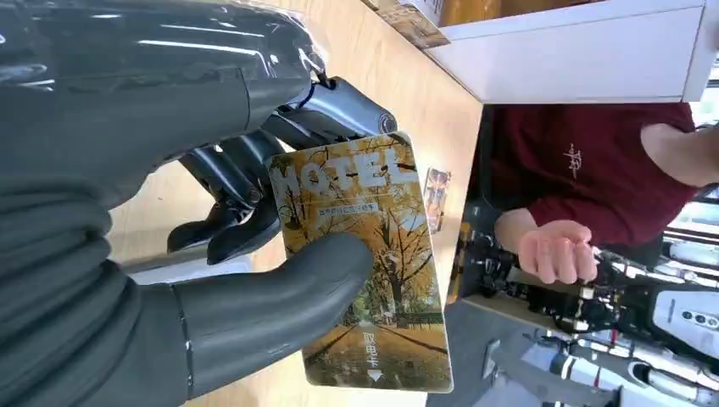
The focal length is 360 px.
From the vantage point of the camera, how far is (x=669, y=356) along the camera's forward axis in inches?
53.39

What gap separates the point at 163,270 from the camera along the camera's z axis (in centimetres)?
19.9

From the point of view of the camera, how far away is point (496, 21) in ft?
1.109

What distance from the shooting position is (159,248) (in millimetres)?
208

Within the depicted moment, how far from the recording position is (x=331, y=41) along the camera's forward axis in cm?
28.7
